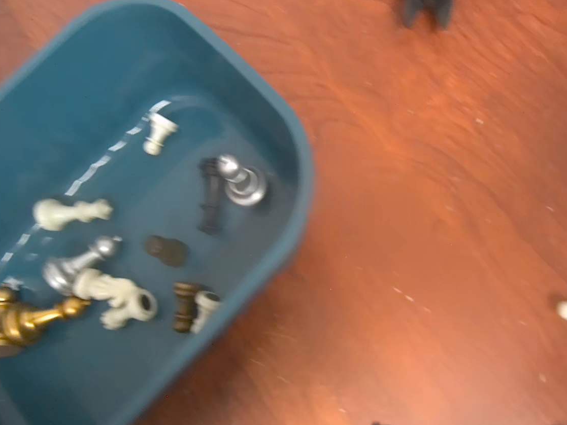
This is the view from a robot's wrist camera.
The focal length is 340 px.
pixel (x=194, y=46)-pixel (x=320, y=77) closer to camera = pixel (x=194, y=46)
pixel (x=140, y=10) z distance from camera (cm) = 19.7
pixel (x=460, y=359) observed depth (cm) = 17.4
